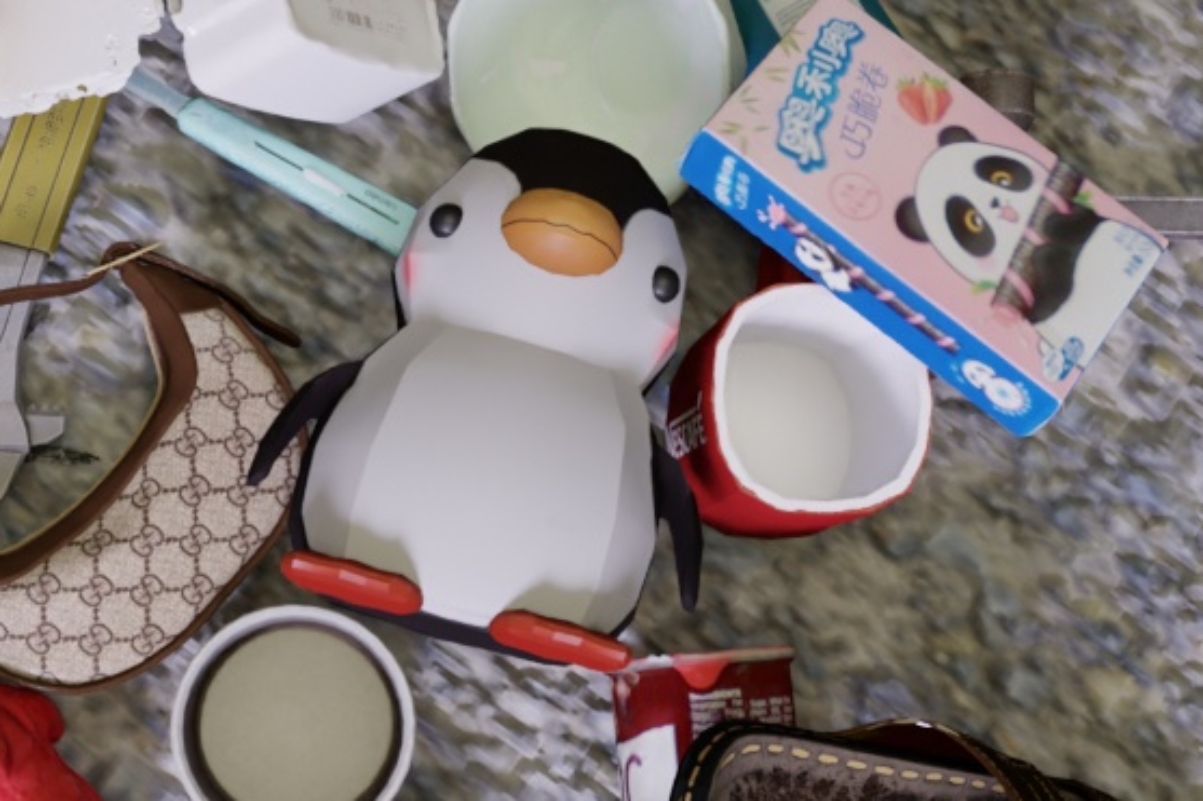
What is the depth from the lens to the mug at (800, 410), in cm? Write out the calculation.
Edges: (866, 320), (711, 527)
True size across the line of sight ≈ 9.6 cm
Size in pixels = √((866 - 711)² + (527 - 320)²) = 259 px
Focal length ≈ 1980 px
Distance from the camera = focal length × true size / size in pixels = 1980 × 9.6 / 259 = 73.4 cm
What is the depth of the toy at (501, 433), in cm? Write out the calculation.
Edges: (545, 128), (545, 663)
True size across the line of sight ≈ 19.1 cm
Size in pixels = 663 - 128 = 535 px
Distance from the camera = focal length × true size / size in pixels = 1980 × 19.1 / 535 = 70.7 cm
